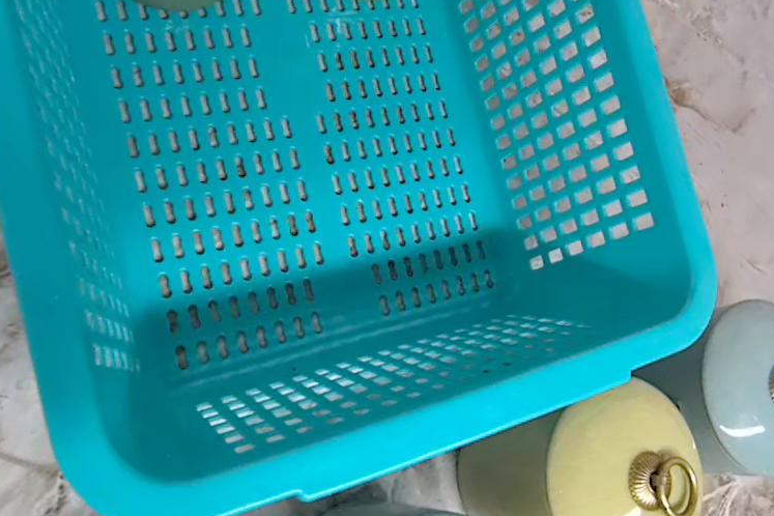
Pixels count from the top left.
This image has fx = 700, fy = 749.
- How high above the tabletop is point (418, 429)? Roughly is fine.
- 11 centimetres
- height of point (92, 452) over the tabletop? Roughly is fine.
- 11 centimetres
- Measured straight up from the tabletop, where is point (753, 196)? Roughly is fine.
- 0 centimetres
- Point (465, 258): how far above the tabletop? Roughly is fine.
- 0 centimetres
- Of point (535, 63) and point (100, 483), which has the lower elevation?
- point (535, 63)
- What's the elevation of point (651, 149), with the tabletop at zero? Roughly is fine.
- 10 centimetres
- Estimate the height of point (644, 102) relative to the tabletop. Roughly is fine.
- 10 centimetres
